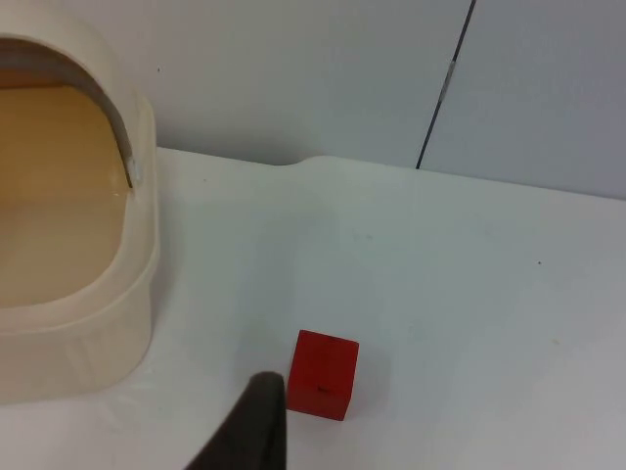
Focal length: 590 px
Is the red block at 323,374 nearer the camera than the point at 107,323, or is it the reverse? the point at 107,323
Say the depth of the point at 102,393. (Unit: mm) 488 millimeters
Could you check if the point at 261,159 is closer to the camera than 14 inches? no
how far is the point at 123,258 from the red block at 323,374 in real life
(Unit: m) 0.174 meters
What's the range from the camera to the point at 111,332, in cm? 41.6 centimeters
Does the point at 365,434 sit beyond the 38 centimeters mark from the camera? yes
